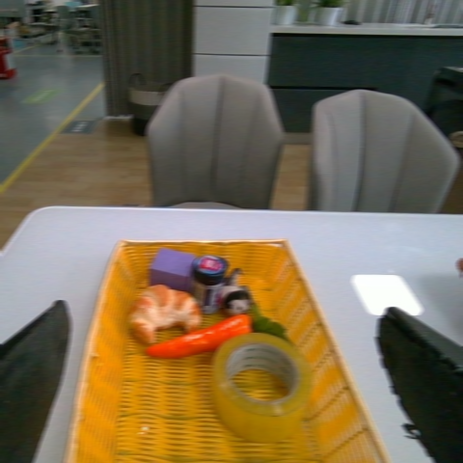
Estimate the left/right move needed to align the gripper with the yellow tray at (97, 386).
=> 101 mm left
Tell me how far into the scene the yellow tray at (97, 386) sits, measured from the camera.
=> about 404 mm
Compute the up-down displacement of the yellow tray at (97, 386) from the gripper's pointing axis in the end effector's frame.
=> 270 mm down
